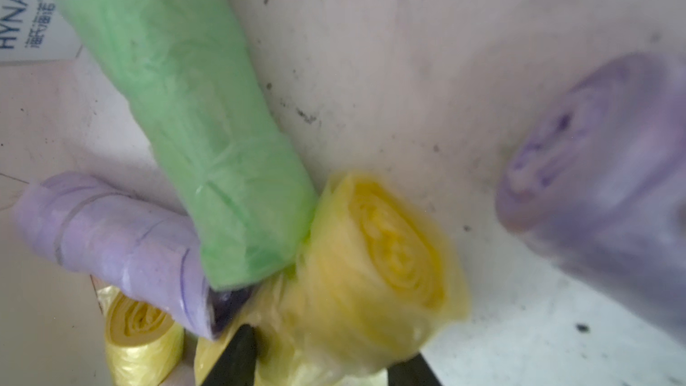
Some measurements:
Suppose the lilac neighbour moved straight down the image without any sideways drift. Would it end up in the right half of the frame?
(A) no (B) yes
(A) no

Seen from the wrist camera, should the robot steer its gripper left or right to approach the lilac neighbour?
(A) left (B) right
(A) left

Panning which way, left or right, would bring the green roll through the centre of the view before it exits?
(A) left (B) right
(A) left

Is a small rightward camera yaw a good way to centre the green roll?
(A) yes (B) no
(B) no

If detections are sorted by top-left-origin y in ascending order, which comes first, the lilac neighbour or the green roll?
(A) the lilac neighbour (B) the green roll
(B) the green roll

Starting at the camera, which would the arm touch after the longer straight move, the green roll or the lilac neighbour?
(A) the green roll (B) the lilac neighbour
(B) the lilac neighbour

